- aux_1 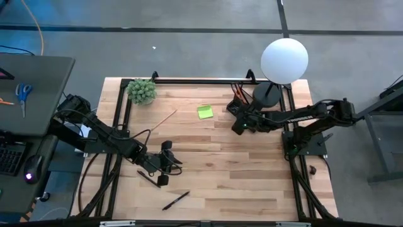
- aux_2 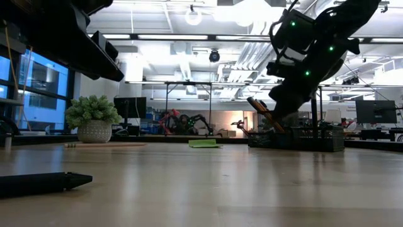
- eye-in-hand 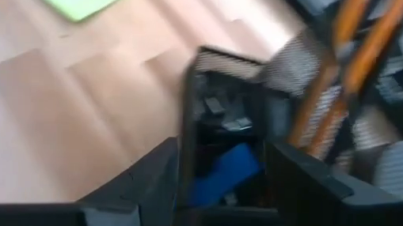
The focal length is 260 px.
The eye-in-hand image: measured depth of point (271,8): 27 cm
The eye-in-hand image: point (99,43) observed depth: 18 cm
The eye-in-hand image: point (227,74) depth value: 18 cm
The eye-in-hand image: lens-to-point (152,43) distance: 20 cm
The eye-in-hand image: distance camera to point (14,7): 17 cm
